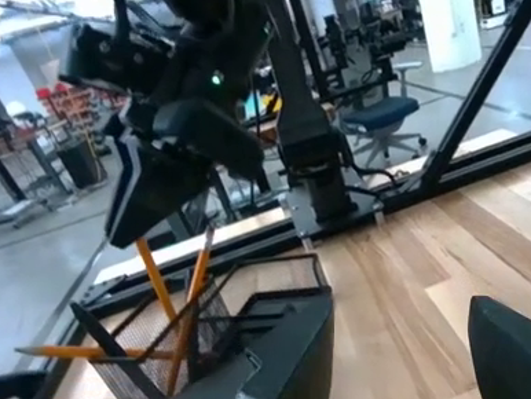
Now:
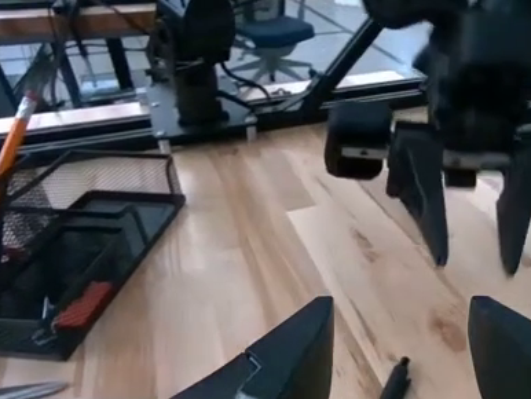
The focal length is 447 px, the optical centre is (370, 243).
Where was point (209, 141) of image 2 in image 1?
[344, 231]
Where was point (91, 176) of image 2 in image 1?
[253, 281]
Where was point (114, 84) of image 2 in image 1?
[256, 189]
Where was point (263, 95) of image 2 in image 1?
[384, 179]
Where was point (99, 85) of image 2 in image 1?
[244, 192]
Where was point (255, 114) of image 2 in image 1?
[380, 200]
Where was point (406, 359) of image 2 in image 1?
out of view
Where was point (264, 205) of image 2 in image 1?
[402, 285]
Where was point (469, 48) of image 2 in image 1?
moved
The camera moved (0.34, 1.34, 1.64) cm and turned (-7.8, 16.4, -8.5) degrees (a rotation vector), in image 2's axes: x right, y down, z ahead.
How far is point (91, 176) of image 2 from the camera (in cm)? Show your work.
Same point in image 1: (253, 281)
Lens distortion: small
With the camera's turn undone = (253, 281) rotated by (7.8, -16.4, 8.5) degrees = (101, 190)
Disparity in y = 190 − 176 = 14 px
Pixels from centre = 190 − 243 = -53 px
Depth = (focal length × move down − pixels from centre × move ahead) / disparity = (447 × 1.34 − (-53) × 1.64) / 14 = (598.98 − (-86.92)) / 14 = 685.9 / 14 = 49.0 cm
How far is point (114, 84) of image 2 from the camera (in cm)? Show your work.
Same point in image 1: (256, 189)
Lens distortion: small
With the camera's turn undone = (256, 189) rotated by (7.8, -16.4, 8.5) degrees = (115, 85)
Disparity in x = 115 − 114 = 1 px, too small to triangulate
Depth by eye ≈ 253.2 cm
